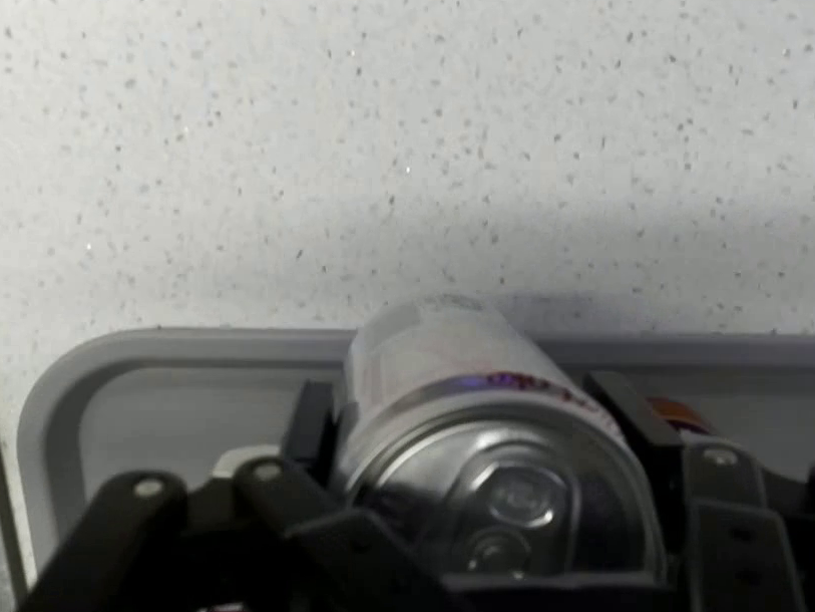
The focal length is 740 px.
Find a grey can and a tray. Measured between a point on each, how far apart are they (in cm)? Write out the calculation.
Grey can: pixel (487, 460), depth ≈ 11.7 cm
Tray: pixel (161, 397), depth ≈ 29.8 cm
Gap in the image plane ≈ 9.1 cm
Depth gap = 29.8 − 11.7 = 18.1 cm
Total distance = √(gap in the image plane² + depth gap²) = √(9.1² + 18.1²) = 20.3 cm
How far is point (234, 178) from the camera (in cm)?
26.7
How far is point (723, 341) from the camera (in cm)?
27.3
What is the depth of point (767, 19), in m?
0.240
